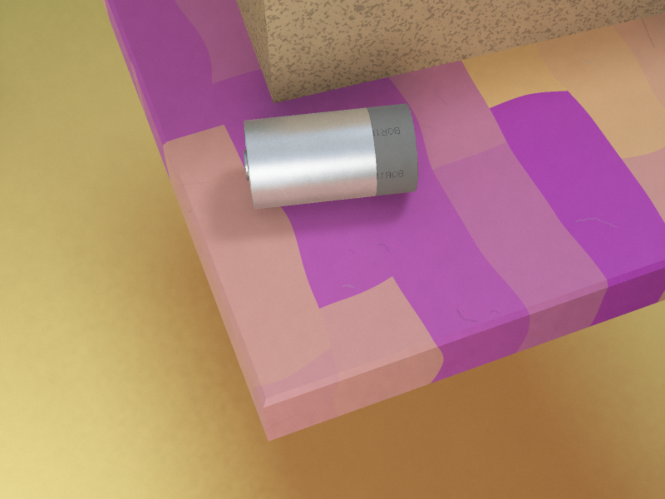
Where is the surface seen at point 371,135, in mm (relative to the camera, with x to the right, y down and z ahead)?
(14, -41, 373)

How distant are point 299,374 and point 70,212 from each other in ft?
3.513

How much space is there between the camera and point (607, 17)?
44.5 cm

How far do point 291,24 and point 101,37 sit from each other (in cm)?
123.0

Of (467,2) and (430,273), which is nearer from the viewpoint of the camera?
(430,273)

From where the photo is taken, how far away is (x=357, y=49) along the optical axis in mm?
416

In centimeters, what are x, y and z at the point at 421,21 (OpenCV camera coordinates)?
(3.5, -9.1, 41.4)

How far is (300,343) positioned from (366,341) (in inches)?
0.91

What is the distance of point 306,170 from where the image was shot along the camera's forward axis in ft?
1.221

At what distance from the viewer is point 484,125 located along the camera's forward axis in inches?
16.43

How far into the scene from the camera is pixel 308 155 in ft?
1.218

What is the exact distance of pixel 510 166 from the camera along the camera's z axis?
40.5 cm

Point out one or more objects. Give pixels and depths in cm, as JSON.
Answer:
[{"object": "battery", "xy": [331, 155], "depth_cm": 37.2}]

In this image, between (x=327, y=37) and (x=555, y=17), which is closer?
(x=327, y=37)

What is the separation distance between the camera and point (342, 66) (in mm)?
422

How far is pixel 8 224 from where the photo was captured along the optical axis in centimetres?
135.7

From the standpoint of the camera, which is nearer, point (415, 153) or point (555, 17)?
point (415, 153)
